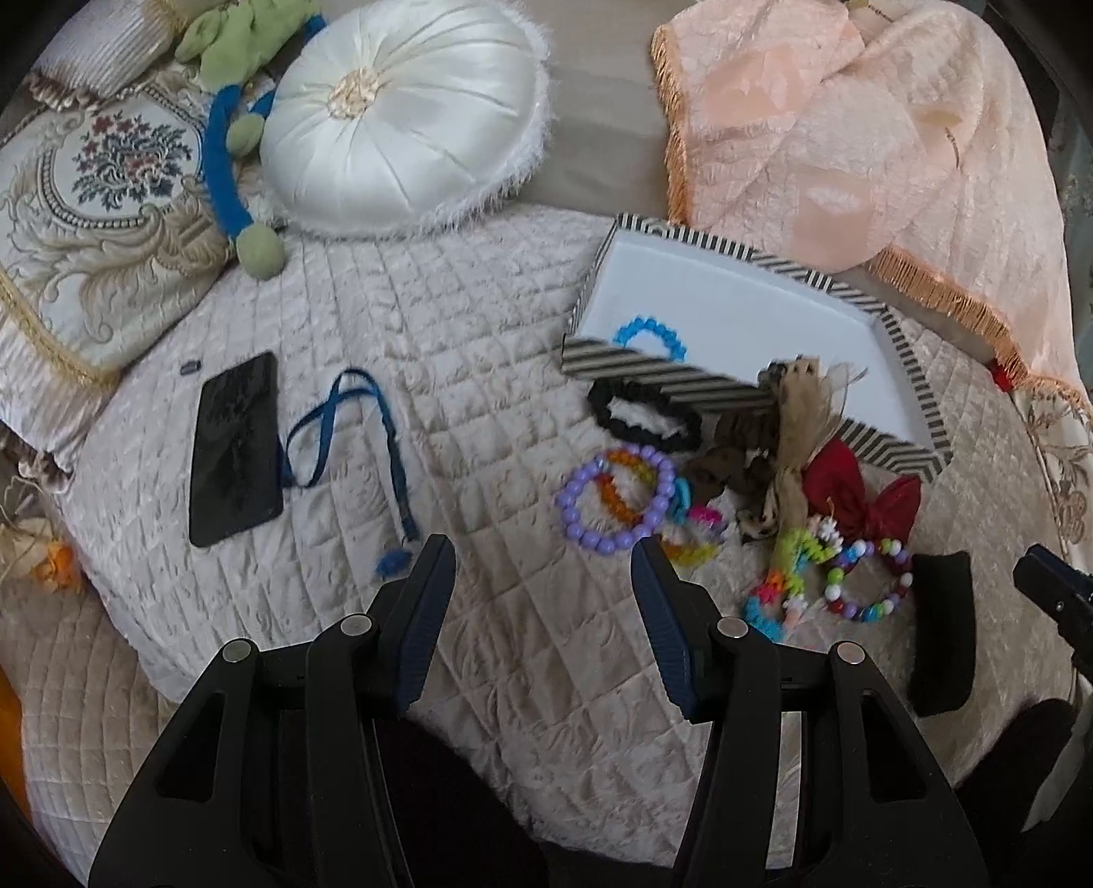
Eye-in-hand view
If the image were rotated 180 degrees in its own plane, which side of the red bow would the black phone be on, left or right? right
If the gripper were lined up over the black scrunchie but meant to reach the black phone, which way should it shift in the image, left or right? left
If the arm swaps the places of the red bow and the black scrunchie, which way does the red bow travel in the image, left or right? left
